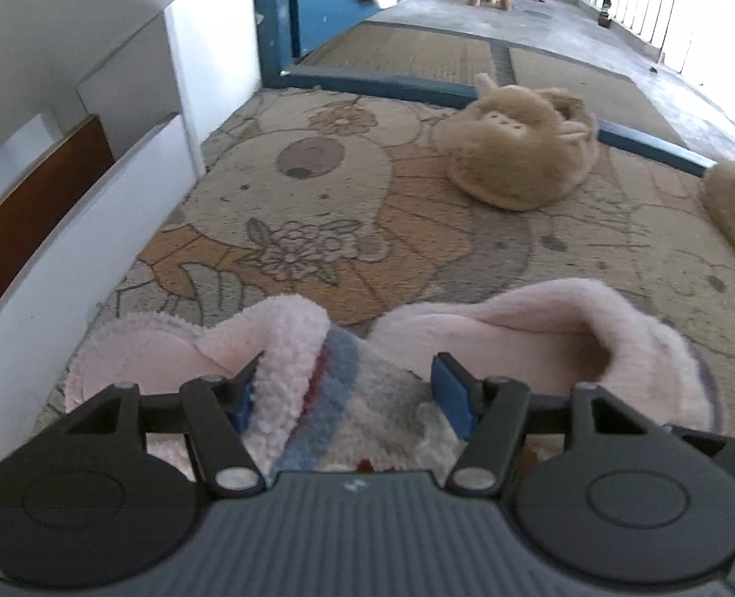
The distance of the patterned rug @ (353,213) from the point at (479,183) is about 11.8cm.
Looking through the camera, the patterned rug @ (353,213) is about 36.4cm away.
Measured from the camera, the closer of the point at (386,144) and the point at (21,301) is the point at (21,301).
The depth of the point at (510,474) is 6.6cm.
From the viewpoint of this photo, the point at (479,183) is 34.4cm away.
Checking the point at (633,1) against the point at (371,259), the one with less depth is the point at (371,259).
